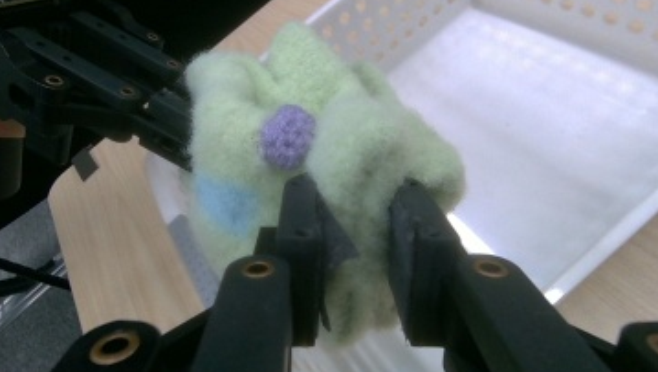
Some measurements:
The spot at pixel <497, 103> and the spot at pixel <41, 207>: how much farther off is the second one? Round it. About 112 cm further away.
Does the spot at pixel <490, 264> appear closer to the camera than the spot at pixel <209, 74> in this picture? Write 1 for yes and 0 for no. 1
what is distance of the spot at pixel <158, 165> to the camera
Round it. About 23 cm from the camera.
